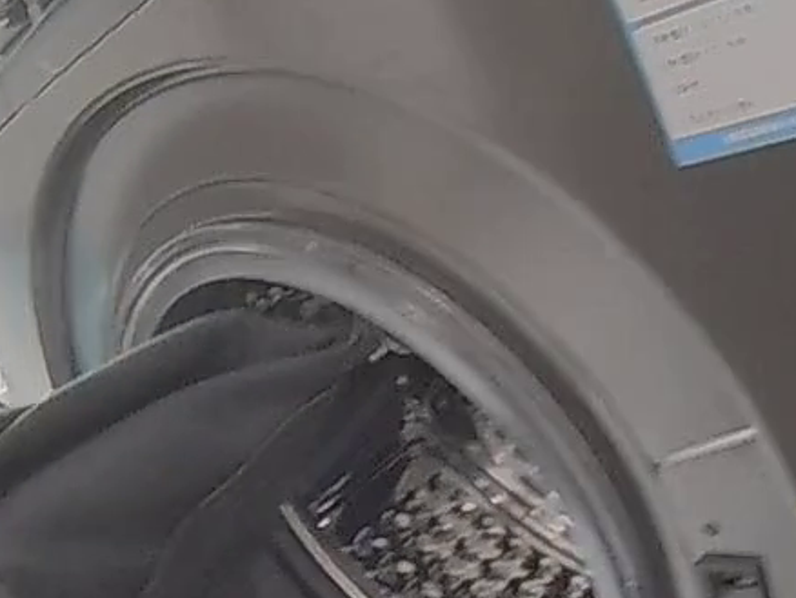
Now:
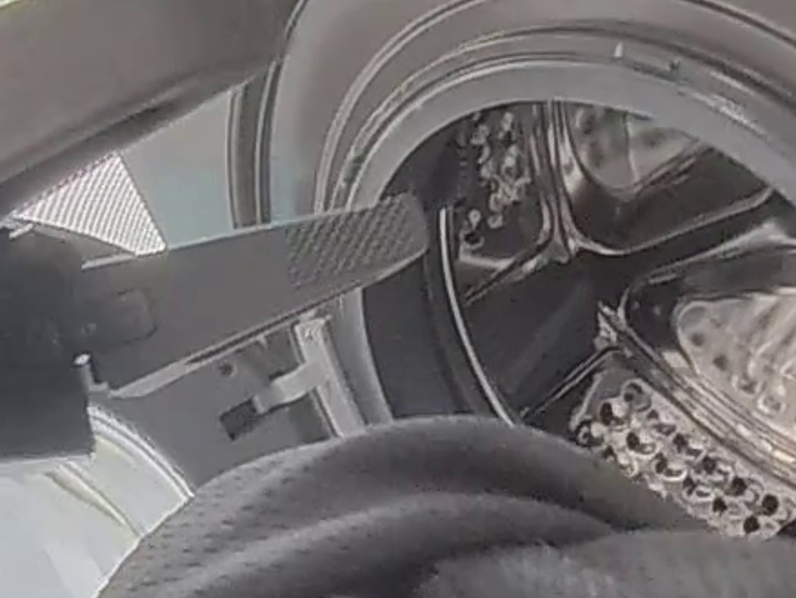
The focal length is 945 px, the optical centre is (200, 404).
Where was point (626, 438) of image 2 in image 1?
[430, 525]
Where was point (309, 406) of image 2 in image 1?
hidden
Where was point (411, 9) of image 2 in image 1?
[163, 190]
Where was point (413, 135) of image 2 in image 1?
[171, 291]
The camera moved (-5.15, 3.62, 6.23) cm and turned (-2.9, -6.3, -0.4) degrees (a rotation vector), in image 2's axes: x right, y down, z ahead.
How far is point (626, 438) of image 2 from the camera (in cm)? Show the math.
In image 1: (430, 525)
Lens distortion: too large to triangulate
Estimated depth ≈ 66.0 cm
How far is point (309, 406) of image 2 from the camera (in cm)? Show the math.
In image 1: hidden, so can't triangulate
Estimated depth ≈ 53.0 cm
